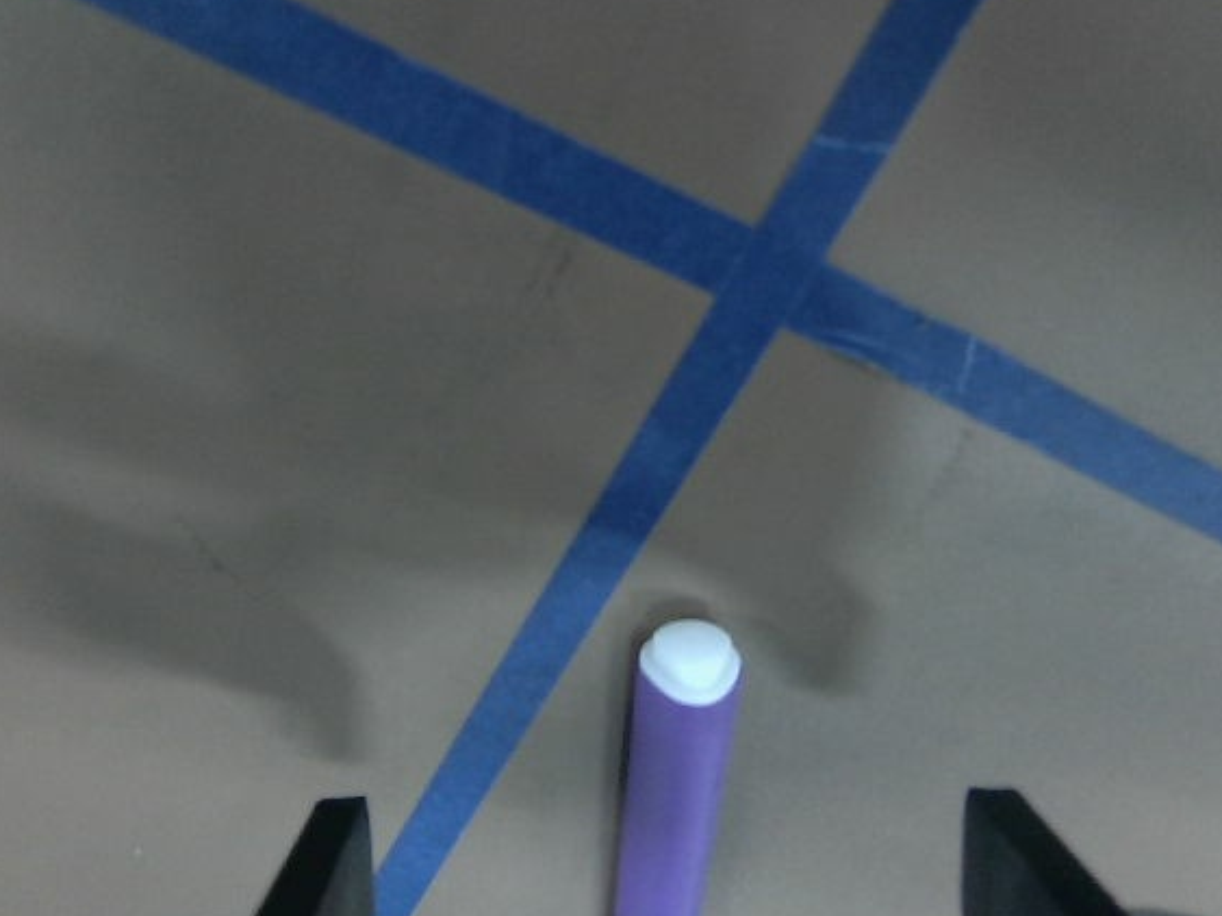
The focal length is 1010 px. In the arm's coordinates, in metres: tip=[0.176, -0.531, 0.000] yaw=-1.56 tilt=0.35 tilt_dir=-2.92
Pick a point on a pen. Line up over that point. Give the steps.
Pen: pixel (669, 799)
Going straight down, the gripper lands at: (659, 809)
Offset right in the image ≈ 0.001 m
Offset up in the image ≈ 0.002 m
Image right, in the arm's axes = (cos(yaw), sin(yaw)) = (cos(-1.56), sin(-1.56)) = (0.011, -1.000)
Image up, in the arm's axes = (-sin(yaw), cos(yaw)) = (1.000, 0.011)
Move = offset right · image right + offset up · image up = 0.001 · (0.011, -1.000) + 0.002 · (1.000, 0.011) = (0.002, -0.001) m
Goal = tip + move = (0.176, -0.531) + (0.002, -0.001) = (0.178, -0.532) m
Length of the move = √(0.002² + (-0.001)²) = 0.002 m
Lined up to begin with (within 0.02 m)? 0.002 < 0.02, so yes
